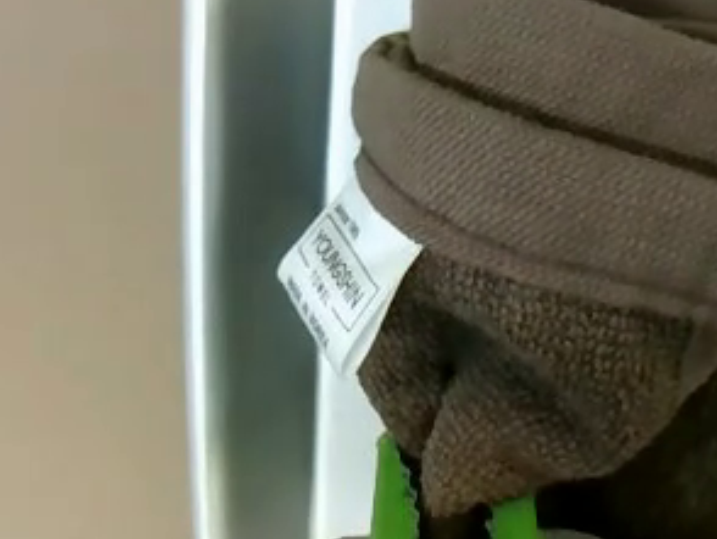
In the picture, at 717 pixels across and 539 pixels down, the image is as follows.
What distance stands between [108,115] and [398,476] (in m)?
0.104

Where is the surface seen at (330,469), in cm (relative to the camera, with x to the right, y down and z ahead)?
(-0.6, 4.3, 18.8)

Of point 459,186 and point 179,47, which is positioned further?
point 179,47

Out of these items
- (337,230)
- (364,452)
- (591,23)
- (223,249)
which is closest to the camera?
(591,23)

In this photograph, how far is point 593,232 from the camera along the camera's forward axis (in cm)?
10.3

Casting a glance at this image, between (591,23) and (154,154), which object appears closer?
(591,23)

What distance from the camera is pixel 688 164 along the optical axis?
10.2 cm

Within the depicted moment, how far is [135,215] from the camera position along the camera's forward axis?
0.190 metres

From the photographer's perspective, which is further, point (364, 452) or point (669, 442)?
point (364, 452)

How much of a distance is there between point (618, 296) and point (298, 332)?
0.081 metres

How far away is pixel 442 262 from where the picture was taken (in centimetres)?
11.4

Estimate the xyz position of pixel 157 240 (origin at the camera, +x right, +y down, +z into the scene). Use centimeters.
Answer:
(-4.4, -0.6, 19.0)

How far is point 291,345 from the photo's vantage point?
0.173 m

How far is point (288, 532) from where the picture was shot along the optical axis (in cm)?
19.0

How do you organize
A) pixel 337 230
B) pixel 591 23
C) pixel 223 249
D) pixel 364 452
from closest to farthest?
pixel 591 23
pixel 337 230
pixel 223 249
pixel 364 452

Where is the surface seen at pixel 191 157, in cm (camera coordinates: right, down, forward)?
(-2.8, -1.9, 14.7)

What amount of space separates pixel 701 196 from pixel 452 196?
0.030 m

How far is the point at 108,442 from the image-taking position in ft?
0.712

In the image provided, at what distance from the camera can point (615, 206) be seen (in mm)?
102

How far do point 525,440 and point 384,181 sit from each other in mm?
39

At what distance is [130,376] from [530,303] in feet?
0.409

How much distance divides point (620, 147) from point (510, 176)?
1.4 cm

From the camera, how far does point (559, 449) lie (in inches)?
4.45
